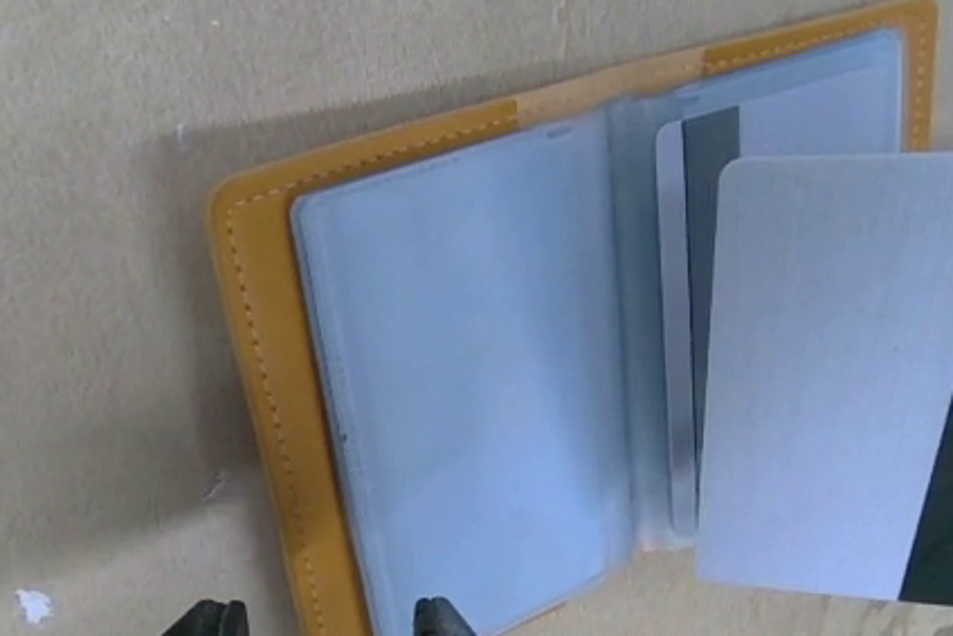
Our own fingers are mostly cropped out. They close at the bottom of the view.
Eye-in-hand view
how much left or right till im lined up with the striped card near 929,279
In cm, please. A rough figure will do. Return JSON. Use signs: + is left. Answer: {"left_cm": -8}
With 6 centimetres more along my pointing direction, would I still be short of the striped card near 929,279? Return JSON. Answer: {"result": false}
